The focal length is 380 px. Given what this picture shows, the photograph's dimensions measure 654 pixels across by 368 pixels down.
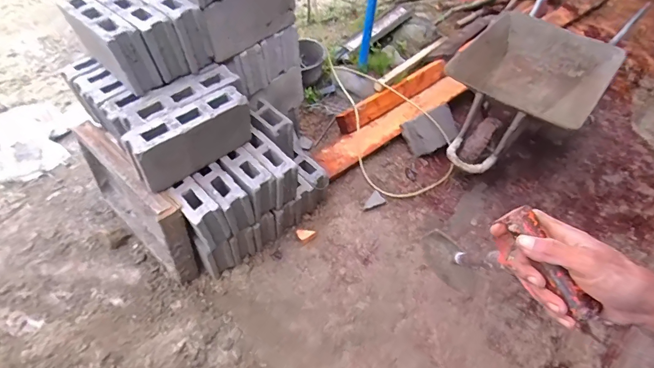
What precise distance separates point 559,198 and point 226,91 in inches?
69.80

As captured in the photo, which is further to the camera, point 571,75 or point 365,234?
point 571,75

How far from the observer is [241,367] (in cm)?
130.9

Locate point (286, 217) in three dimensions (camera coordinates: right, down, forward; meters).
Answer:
(-0.170, 0.142, 1.584)

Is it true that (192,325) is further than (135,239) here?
No

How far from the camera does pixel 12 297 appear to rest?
4.634ft

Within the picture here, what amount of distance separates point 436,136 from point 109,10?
4.969ft

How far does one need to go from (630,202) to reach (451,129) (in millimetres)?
990

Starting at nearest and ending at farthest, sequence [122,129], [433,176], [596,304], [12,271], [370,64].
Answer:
[596,304]
[122,129]
[12,271]
[433,176]
[370,64]

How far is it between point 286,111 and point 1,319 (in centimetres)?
134.4

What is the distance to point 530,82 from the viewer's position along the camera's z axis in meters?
2.047

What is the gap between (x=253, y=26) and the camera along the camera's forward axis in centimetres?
140.1

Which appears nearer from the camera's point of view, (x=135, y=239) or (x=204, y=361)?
(x=204, y=361)

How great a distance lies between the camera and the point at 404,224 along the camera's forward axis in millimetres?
1752

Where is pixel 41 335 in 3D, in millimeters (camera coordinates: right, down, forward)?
(-946, 501, 1261)

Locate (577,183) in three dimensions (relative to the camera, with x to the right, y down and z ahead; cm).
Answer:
(136.9, -0.4, 206.1)

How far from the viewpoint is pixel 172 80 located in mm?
1276

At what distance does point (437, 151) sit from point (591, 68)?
0.932 metres

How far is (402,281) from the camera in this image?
1.567 meters

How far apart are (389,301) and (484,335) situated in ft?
1.260

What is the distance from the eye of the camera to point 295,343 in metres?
1.392

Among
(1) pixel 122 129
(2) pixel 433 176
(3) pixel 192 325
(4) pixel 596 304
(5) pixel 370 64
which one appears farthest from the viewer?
(5) pixel 370 64

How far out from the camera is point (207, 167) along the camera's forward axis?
1.334m
